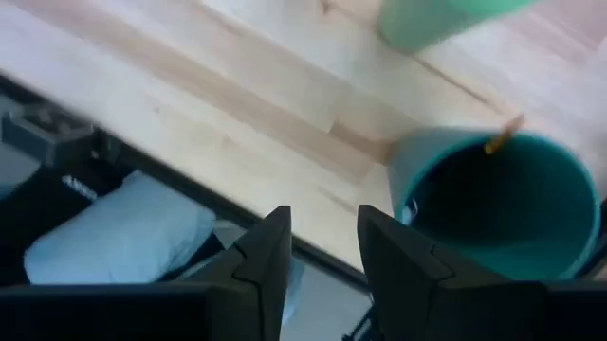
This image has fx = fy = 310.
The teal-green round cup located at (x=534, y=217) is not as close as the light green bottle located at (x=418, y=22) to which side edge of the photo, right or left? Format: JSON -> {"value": "left"}
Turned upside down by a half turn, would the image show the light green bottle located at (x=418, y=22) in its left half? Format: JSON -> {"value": "yes"}
